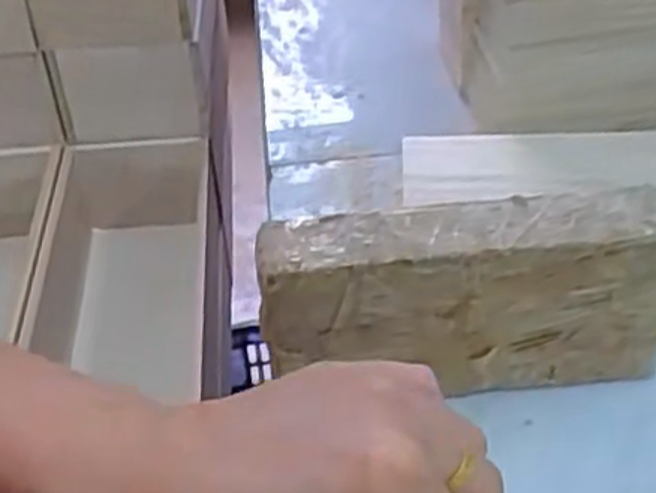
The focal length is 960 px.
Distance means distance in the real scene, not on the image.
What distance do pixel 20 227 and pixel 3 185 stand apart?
4.6 centimetres

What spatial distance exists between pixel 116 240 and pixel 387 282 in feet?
1.910

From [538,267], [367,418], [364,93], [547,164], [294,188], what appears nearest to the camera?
[367,418]

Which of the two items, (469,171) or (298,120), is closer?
(469,171)

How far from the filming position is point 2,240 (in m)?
0.894

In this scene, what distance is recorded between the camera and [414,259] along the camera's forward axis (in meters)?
0.451

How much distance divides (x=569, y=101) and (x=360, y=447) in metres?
0.463

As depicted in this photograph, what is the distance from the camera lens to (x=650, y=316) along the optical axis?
0.485 meters

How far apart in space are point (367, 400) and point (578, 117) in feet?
1.504

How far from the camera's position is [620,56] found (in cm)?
65.1

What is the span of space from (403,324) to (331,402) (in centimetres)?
18.8

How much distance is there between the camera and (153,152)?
2.772 ft

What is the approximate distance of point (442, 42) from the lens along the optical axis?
76.9 cm

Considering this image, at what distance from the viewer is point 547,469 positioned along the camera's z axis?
0.473m

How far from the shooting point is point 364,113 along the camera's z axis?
0.766 metres

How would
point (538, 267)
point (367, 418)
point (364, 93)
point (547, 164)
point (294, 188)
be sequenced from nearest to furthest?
point (367, 418) < point (538, 267) < point (547, 164) < point (294, 188) < point (364, 93)

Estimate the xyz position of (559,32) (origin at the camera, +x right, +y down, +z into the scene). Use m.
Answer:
(0.154, -0.142, 0.633)

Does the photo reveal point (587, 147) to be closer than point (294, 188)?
Yes

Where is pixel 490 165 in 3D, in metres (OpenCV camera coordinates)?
(0.106, -0.053, 0.623)

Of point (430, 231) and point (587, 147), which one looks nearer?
point (430, 231)

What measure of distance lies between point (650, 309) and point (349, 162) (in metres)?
0.285

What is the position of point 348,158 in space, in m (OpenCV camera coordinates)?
(0.015, -0.065, 0.711)

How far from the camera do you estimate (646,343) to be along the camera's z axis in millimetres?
498
